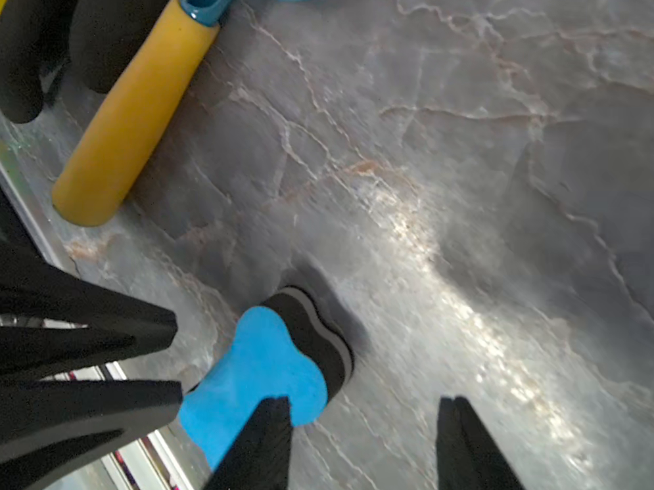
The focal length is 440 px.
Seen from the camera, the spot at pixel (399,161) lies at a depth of 13.2 centimeters.
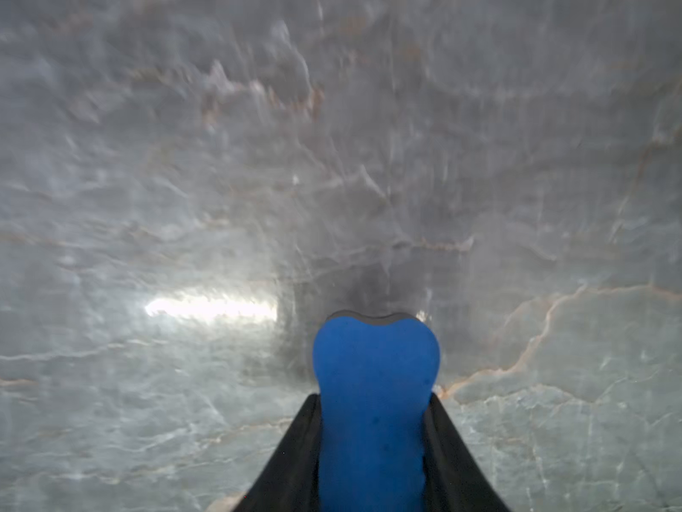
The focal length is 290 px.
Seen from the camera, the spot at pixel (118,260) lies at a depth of 11.6 centimeters.
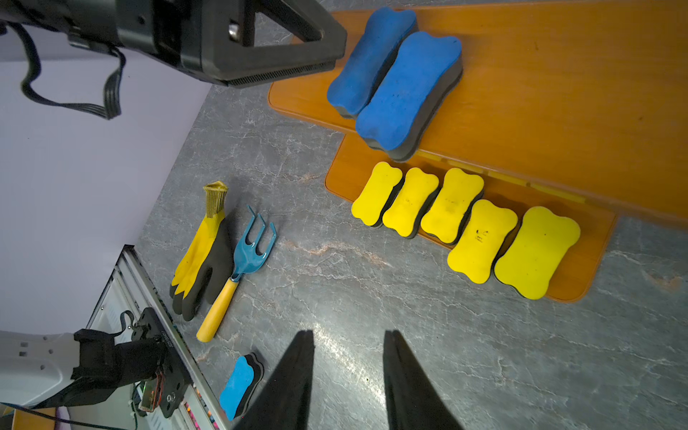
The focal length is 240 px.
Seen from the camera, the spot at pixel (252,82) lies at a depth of 14.8 centimeters.
